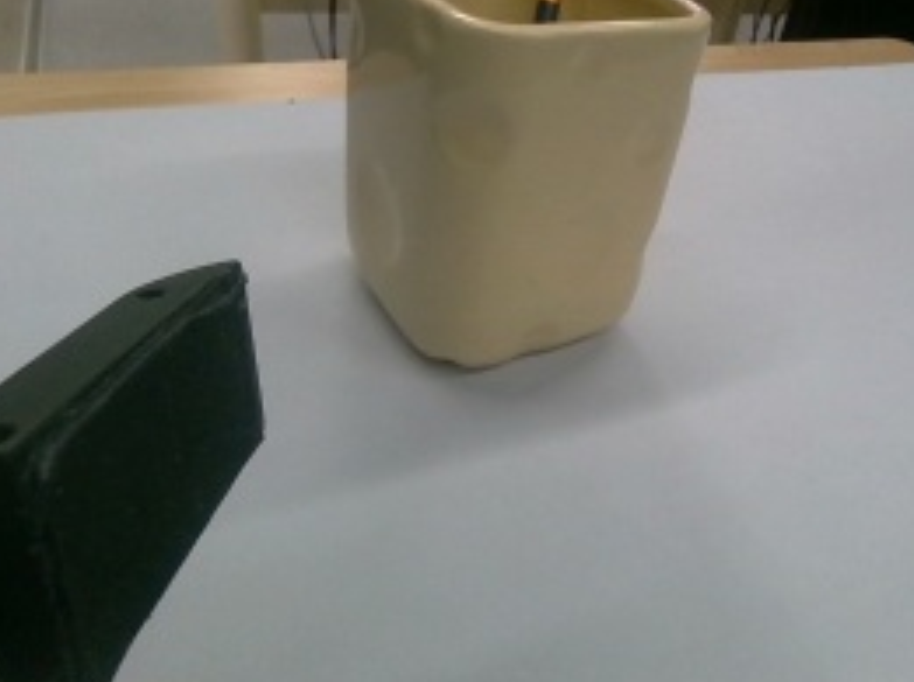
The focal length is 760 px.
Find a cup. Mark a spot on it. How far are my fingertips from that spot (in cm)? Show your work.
Where the fingertips would meet: at (621, 293), depth ~ 11.2 cm
Cup: at (513, 113), depth ~ 18.4 cm
Forward = object depth - fingertip depth = 18.4 - 11.2 = 7.2 cm
Right of the fingertips ~ -2.0 cm
Down from the fingertips ~ -4.2 cm
Distance = sqrt(forward**2 + right**2 + down**2) = sqrt(7.2**2 + (-2.0)**2 + (-4.2)**2) = 8.6 cm
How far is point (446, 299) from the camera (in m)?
0.221
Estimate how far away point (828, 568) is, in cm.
20.4
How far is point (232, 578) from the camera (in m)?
0.176
